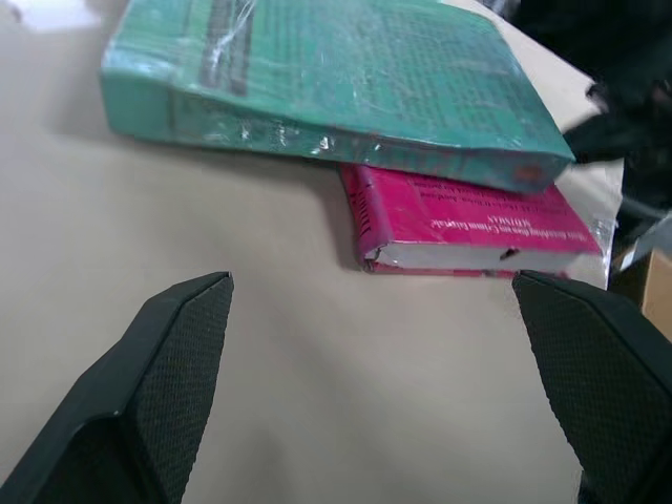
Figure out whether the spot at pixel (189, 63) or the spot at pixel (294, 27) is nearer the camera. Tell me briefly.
The spot at pixel (189, 63) is in front.

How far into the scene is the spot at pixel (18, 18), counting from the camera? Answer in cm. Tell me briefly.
20.7 centimetres, roughly.

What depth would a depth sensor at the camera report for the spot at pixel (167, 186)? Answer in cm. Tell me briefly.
About 17.7 centimetres.

